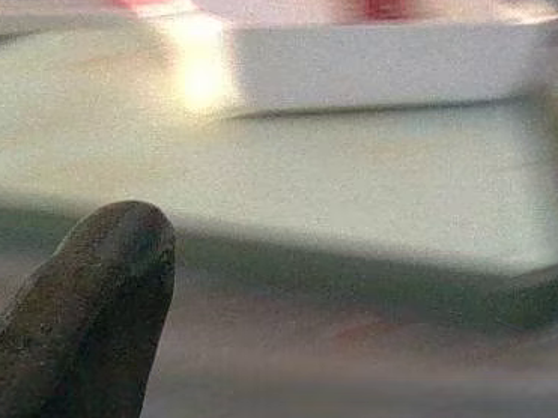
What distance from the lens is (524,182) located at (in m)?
0.259

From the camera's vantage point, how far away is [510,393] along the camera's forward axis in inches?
7.51

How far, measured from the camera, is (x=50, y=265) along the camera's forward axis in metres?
0.078

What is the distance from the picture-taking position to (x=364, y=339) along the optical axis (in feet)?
0.695

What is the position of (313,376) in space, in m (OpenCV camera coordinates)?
(0.012, 0.055, 0.202)

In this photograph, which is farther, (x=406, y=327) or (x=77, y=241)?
(x=406, y=327)

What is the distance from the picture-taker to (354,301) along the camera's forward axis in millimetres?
226

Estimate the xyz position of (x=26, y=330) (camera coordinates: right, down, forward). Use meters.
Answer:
(-0.026, 0.013, 0.067)

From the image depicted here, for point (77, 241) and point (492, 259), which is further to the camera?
point (492, 259)

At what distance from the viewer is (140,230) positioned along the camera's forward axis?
9.1 centimetres

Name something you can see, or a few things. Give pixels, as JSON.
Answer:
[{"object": "pale green cutting board", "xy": [224, 160]}, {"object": "white slicer box", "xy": [375, 51]}]

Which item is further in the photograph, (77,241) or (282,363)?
(282,363)

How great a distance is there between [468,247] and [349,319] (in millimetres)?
51

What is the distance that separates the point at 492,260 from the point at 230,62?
0.580ft

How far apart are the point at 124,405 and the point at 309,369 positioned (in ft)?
0.432

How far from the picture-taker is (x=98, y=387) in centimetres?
7.1

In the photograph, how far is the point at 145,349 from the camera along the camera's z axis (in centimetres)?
8.8
